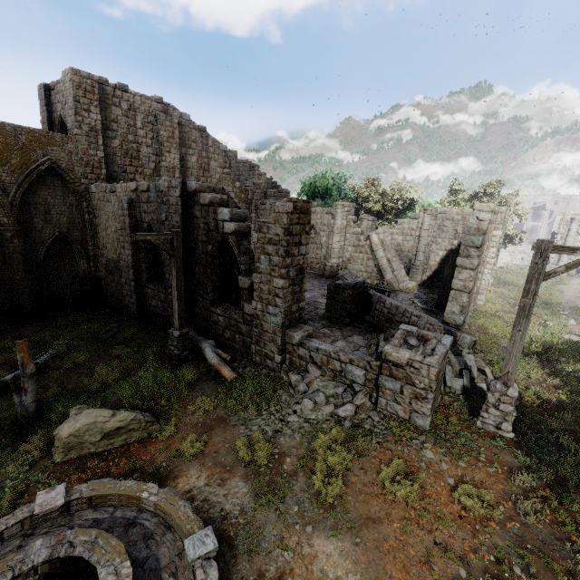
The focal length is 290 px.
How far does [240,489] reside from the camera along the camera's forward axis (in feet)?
18.4

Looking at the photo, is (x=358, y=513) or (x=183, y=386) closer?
(x=358, y=513)

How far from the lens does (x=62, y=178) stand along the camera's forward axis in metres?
16.4

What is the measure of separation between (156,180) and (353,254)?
1565 centimetres

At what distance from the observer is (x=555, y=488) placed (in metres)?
5.88

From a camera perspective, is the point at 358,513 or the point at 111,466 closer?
the point at 358,513

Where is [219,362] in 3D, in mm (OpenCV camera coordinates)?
(-2312, 2372, 9547)

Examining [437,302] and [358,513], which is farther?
[437,302]

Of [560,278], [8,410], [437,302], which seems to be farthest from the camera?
[560,278]

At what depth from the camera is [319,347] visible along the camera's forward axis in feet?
30.0

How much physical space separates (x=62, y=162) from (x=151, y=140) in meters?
5.86

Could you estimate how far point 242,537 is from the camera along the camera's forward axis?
4.77m

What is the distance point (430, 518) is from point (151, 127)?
79.2 ft

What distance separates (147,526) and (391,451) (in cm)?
498

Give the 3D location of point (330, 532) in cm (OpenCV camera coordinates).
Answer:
(68, 408, 489)

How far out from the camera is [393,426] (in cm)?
730

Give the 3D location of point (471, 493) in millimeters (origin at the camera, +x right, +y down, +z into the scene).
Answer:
(3502, 3922, 5590)

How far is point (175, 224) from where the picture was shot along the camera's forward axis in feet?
39.7

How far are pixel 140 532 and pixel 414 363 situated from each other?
6285 mm

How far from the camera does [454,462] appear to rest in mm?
6363

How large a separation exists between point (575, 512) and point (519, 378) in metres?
5.04

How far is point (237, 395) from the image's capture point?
786 cm

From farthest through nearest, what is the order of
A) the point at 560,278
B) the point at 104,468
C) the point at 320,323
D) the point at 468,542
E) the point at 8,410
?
the point at 560,278 > the point at 320,323 > the point at 8,410 > the point at 104,468 > the point at 468,542
